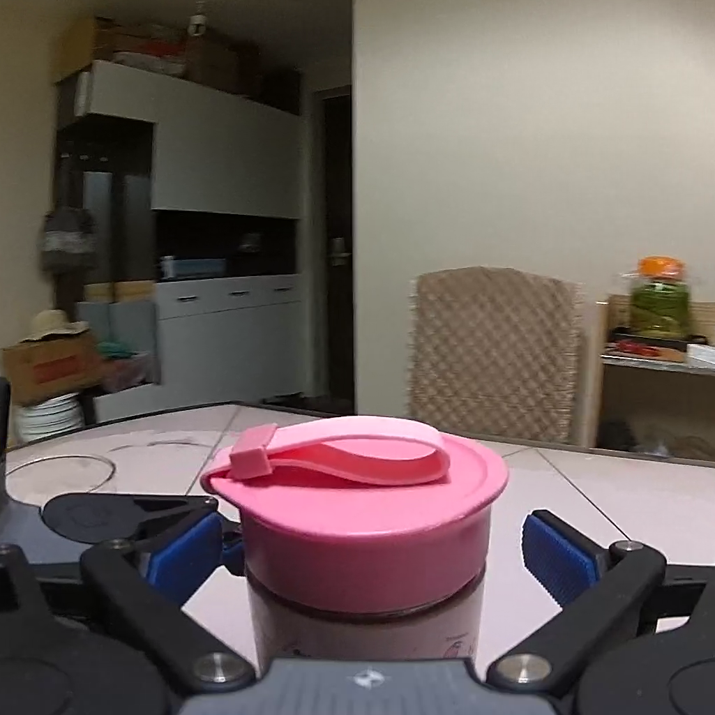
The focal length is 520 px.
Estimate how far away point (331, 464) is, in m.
0.146
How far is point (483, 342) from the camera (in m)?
1.209
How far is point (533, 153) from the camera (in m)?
1.179
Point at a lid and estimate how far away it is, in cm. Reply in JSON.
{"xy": [657, 268], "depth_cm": 99.3}
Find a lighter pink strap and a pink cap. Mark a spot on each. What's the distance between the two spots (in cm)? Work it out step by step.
Lighter pink strap: pixel (266, 448), depth ≈ 14.5 cm
Pink cap: pixel (363, 514), depth ≈ 12.8 cm
Gap in the image plane ≈ 3.1 cm
Depth gap = 14.5 − 12.8 = 1.7 cm
Straight-line distance = √(gap in the image plane² + depth gap²) = √(3.1² + 1.7²) = 3.5 cm
